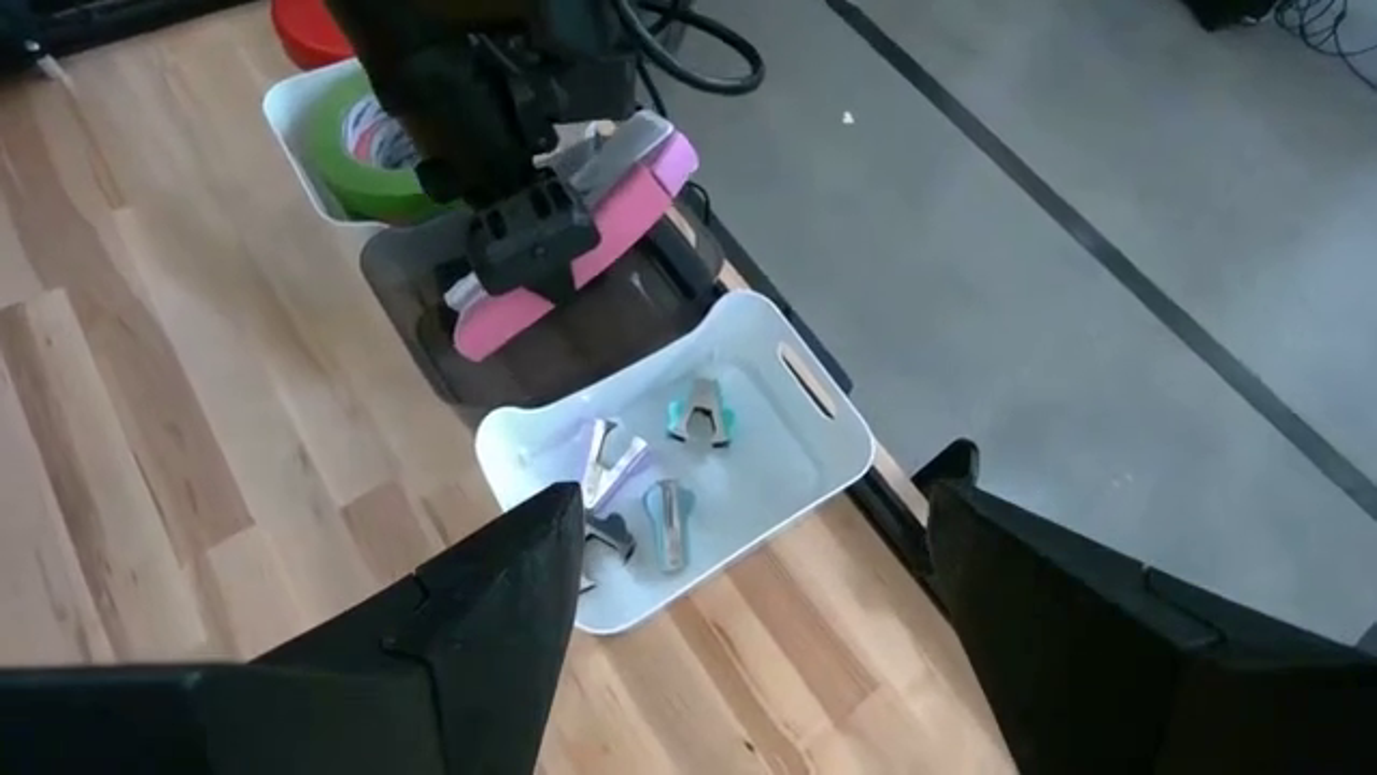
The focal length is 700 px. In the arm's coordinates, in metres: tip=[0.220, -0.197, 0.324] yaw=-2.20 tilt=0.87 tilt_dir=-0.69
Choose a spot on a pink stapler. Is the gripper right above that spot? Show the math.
Pink stapler: pixel (629, 171)
Going straight down, the gripper lands at: (673, 700)
Gap right in the image ≈ -0.038 m
Gap up in the image ≈ 0.257 m
Image right, in the arm's axes = (cos(yaw), sin(yaw)) = (cos(-2.20), sin(-2.20)) = (-0.589, -0.808)
Image up, in the arm's axes = (-sin(yaw), cos(yaw)) = (0.808, -0.589)
Move = gap right * image right + gap up * image up = -0.038 * (-0.589, -0.808) + 0.257 * (0.808, -0.589) = (0.230, -0.121) m
Goal = tip + move = (0.220, -0.197) + (0.230, -0.121) = (0.450, -0.318) m
Length of the move = sqrt(0.230^2 + (-0.121)^2) = 0.260 m
Lined up (within 0.02 m)? 0.260 >= 0.02, so no
